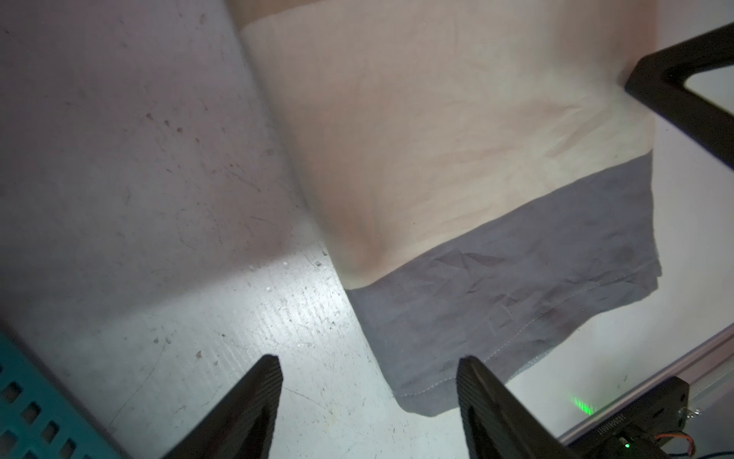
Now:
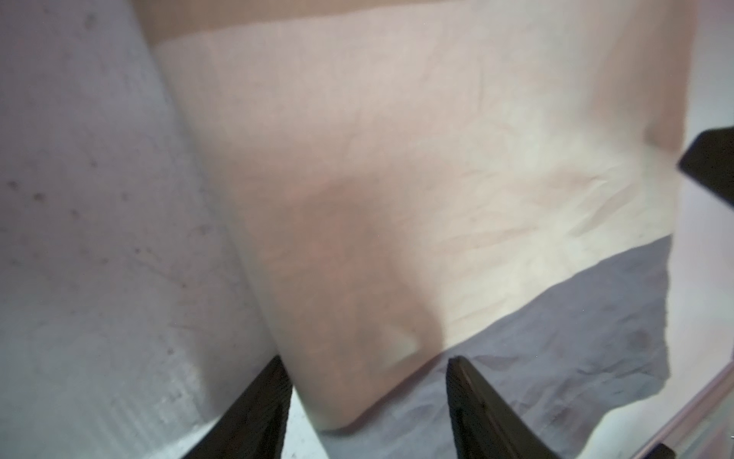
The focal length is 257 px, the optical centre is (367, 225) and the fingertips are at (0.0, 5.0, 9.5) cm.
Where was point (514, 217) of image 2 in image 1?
[493, 139]
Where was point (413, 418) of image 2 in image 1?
[418, 292]
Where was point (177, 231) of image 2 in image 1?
[254, 153]
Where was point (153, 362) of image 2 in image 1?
[242, 241]
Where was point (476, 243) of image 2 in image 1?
[461, 159]
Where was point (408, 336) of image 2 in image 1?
[410, 228]
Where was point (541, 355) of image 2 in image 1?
[527, 259]
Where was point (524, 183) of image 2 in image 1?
[500, 111]
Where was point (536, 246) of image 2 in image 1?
[514, 164]
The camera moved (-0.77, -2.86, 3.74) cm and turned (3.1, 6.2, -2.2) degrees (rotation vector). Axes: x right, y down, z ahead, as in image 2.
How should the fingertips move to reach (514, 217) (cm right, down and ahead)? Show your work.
Same point in image 1: (493, 139)
Lens distortion: small, but non-square pixels can throw off triangulation
Depth by eye: about 9.7 cm
Right of the camera = (x - centre x) * depth / focal length = (514 - 367) * 9.7 / 257 = 5.5 cm
Down from the camera = (y - centre y) * depth / focal length = (217 - 225) * 9.7 / 257 = -0.3 cm
Offset = (right, down, depth) - fingertips = (5.5, -0.3, 9.7) - (0.0, 5.0, 9.5) = (5.5, -5.3, 0.2) cm
Between the fingers? no
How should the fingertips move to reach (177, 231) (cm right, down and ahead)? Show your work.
Same point in image 1: (254, 153)
Lens distortion: small, but non-square pixels can throw off triangulation
Depth by eye: about 7.5 cm
Right of the camera = (x - centre x) * depth / focal length = (177 - 367) * 7.5 / 257 = -5.5 cm
Down from the camera = (y - centre y) * depth / focal length = (231 - 225) * 7.5 / 257 = 0.2 cm
Offset = (right, down, depth) - fingertips = (-5.5, 0.2, 7.5) - (0.0, 5.0, 9.5) = (-5.5, -4.8, -2.0) cm
Between the fingers? no
